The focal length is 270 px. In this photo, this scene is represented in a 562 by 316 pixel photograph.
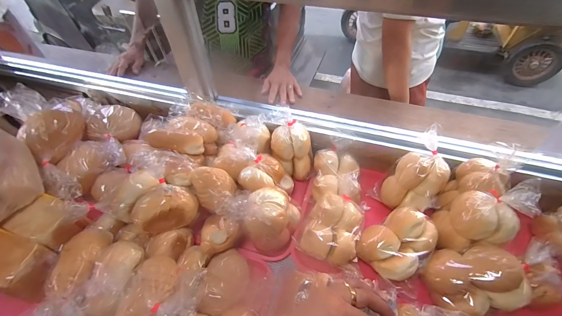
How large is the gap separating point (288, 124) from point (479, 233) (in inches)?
17.41

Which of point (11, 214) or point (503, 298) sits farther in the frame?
point (11, 214)

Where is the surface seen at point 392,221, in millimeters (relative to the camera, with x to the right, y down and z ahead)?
(234, 133, 574)

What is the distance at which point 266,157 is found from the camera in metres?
0.613

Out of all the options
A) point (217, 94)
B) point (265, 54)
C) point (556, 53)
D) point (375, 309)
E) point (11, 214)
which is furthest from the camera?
point (556, 53)

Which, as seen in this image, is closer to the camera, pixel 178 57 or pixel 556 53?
pixel 178 57

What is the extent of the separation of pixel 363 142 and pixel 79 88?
2.874ft

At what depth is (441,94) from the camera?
2.045 meters

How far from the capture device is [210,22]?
36.02 inches

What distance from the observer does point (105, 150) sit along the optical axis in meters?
0.643

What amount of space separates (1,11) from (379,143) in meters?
0.998

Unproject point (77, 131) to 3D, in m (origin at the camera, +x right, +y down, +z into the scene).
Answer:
(-0.503, -0.066, 0.678)

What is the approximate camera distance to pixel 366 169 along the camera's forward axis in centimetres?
69.7

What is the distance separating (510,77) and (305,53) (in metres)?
1.539

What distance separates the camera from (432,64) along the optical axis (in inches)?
39.39

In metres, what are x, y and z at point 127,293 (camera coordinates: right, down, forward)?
(-0.251, 0.221, 0.446)

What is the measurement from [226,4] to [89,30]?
1980mm

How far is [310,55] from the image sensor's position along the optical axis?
2.181 meters

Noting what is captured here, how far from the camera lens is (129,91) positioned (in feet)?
2.829

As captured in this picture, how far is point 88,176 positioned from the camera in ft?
2.217

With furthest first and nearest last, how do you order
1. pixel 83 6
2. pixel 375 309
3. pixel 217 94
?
pixel 83 6 > pixel 217 94 > pixel 375 309

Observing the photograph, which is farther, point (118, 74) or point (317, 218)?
point (118, 74)

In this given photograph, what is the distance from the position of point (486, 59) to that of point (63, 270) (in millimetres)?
2651
